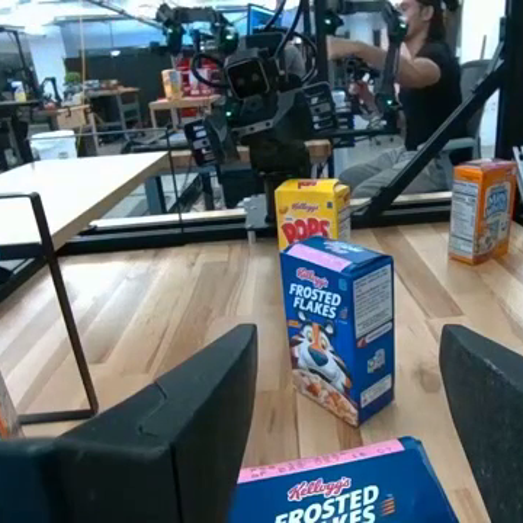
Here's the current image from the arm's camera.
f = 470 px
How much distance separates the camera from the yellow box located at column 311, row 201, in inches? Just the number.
18.3
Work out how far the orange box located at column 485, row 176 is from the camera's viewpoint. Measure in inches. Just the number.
21.8
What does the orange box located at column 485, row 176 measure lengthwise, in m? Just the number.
0.130
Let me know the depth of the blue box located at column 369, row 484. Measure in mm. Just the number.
137
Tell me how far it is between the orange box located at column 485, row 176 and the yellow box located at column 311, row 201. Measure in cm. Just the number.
22.7
